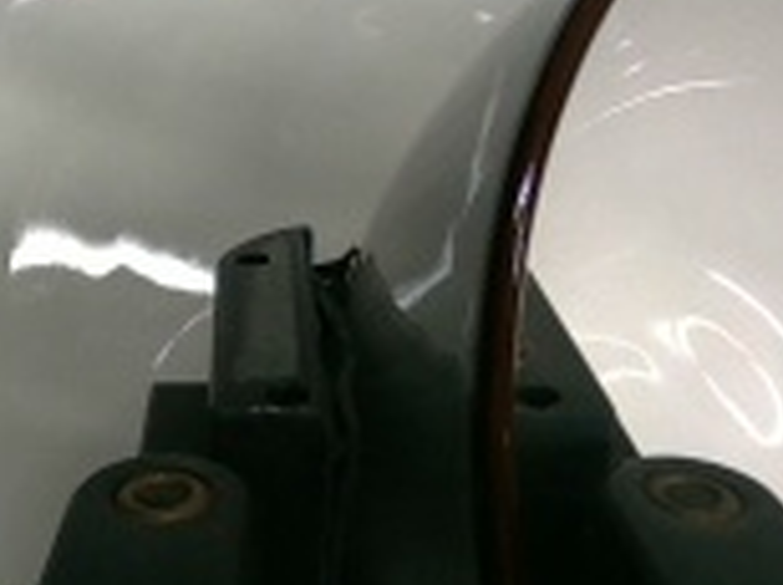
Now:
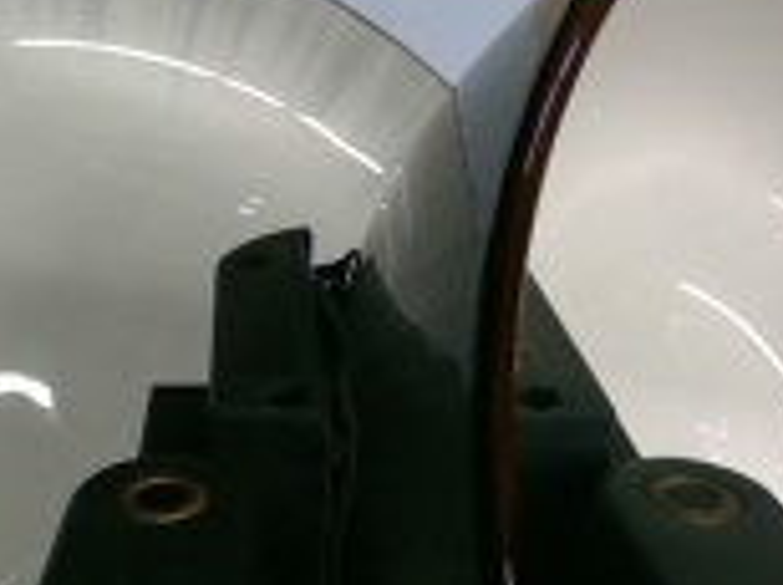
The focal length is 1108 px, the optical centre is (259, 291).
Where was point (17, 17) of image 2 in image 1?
out of view
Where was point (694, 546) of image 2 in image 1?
on the gripper
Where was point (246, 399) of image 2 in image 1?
on the gripper
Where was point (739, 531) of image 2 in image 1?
on the gripper
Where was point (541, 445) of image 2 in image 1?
on the gripper
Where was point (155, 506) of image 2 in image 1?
on the gripper
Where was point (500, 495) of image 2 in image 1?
on the gripper
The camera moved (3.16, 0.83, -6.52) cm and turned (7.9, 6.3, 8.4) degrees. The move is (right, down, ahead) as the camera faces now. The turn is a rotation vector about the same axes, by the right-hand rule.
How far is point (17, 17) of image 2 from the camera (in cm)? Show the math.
Match in image 1: out of view, so can't triangulate
Depth by eye ~ 21.7 cm
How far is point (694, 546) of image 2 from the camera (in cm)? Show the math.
Match in image 1: it moves with the camera, so can't triangulate
Depth by eye ~ 6.5 cm
